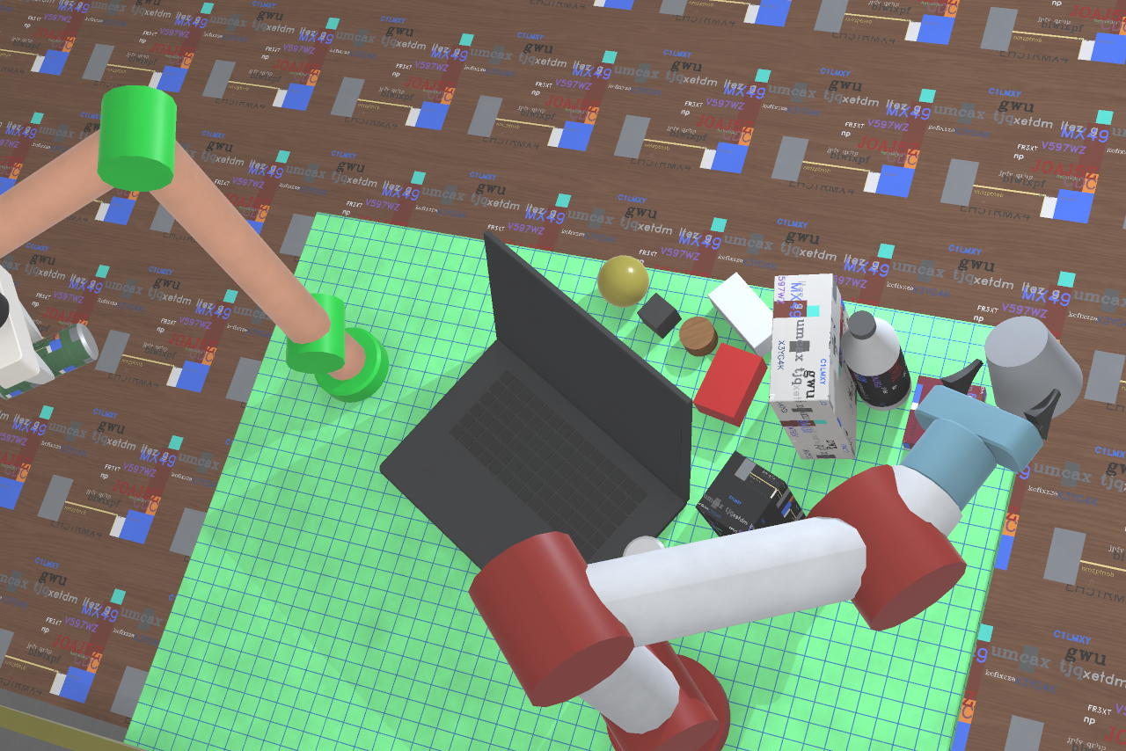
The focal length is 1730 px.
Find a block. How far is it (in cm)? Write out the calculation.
Position in the image: (730, 384)
Opposite edges: (715, 417), (745, 352)
Apparent size = sqrt((745 - 715)**2 + (417 - 352)**2) = 72 px
Actual size ~ 9.0 cm
Depth = focal length * actual size / apparent size = 1730 * 9.0 / 72 = 216.2 cm
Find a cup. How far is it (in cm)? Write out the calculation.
Position in the image: (1029, 367)
Opposite edges: (991, 331), (1061, 413)
Apparent size = sqrt((1061 - 991)**2 + (413 - 331)**2) = 108 px
Actual size ~ 10.5 cm
Depth = focal length * actual size / apparent size = 1730 * 10.5 / 108 = 168.2 cm
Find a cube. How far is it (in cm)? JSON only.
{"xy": [659, 316], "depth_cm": 218.4}
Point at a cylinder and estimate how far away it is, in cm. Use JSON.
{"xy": [698, 336], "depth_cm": 216.9}
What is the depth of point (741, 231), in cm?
310.4
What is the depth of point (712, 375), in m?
2.13
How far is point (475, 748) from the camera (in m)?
2.09
